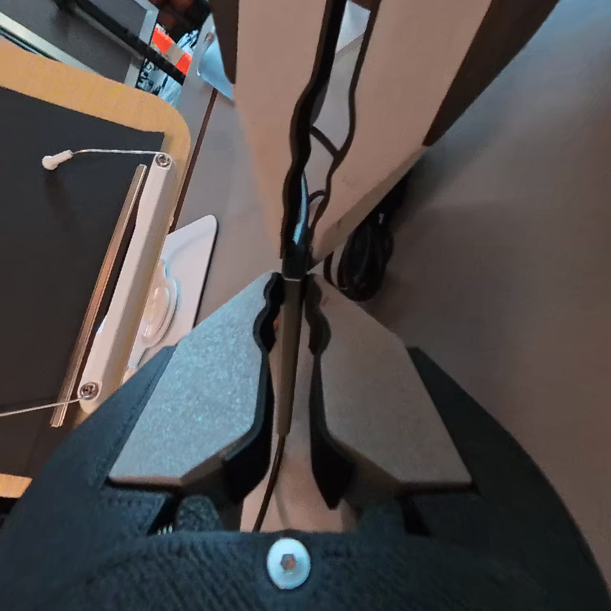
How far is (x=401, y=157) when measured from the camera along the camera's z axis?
4.38 inches

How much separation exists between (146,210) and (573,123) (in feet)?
0.896

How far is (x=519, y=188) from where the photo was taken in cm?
18.2

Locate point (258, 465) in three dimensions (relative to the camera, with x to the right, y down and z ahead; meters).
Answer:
(-0.010, 0.034, 0.075)

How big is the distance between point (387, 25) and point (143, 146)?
0.280 metres

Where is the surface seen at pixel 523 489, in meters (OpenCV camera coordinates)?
(0.038, 0.032, 0.064)

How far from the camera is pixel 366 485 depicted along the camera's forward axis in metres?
0.067

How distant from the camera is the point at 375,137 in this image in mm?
110

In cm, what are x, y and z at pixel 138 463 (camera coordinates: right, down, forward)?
(-3.1, 2.9, 6.5)

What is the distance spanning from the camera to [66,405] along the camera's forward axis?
0.820ft

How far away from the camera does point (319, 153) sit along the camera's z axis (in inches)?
12.01

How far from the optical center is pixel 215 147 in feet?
1.553

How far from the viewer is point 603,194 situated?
0.157m

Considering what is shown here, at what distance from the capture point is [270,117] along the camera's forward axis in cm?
11.4

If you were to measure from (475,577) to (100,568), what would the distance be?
0.051 meters

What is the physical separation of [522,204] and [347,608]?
0.613ft

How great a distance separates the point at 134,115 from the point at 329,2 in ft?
0.955

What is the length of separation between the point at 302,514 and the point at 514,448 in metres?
0.171
